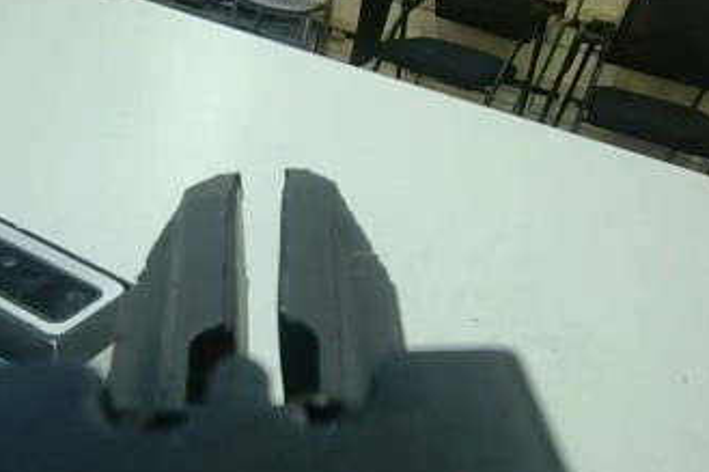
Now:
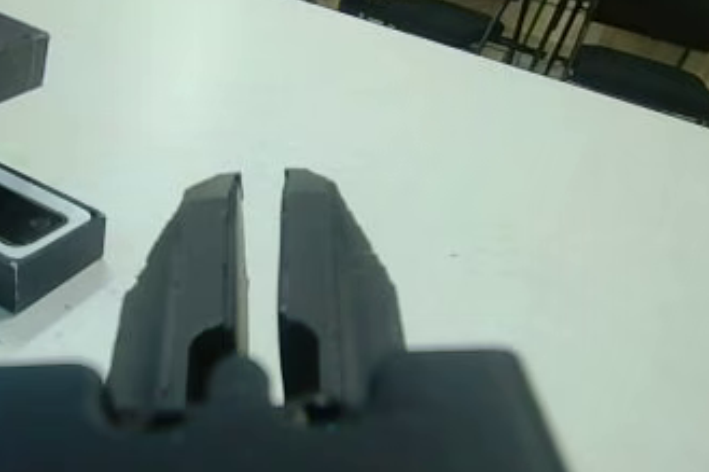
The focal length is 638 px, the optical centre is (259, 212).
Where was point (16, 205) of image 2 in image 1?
[52, 279]
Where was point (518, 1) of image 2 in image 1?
[530, 44]
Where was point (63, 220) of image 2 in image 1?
[97, 294]
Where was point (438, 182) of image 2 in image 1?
[456, 243]
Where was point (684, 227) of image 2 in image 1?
[702, 288]
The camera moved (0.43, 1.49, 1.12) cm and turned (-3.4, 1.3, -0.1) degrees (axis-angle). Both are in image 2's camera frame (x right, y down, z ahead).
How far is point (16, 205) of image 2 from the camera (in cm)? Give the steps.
Same point in image 1: (52, 279)
Lens distortion: small
Corrected for the turn = (52, 279) rotated by (3.4, -1.3, 0.1) degrees = (37, 241)
Parallax in y = 241 − 205 = 36 px
Pixels from centre = 241 − 212 = 29 px
Depth = (focal length × move down − pixels from centre × move ahead) / parallax = (638 × 1.49 − 29 × 1.12) / 36 = (950.62 − 32.48) / 36 = 918.14 / 36 = 25.5 cm
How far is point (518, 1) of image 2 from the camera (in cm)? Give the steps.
Same point in image 1: (530, 44)
Lens distortion: small
Corrected for the turn = (530, 44) rotated by (3.4, -1.3, 0.1) degrees = (518, 5)
Parallax in y = 5 − 1 = 4 px, too small to triangulate
Estimated depth ≈ 266.0 cm
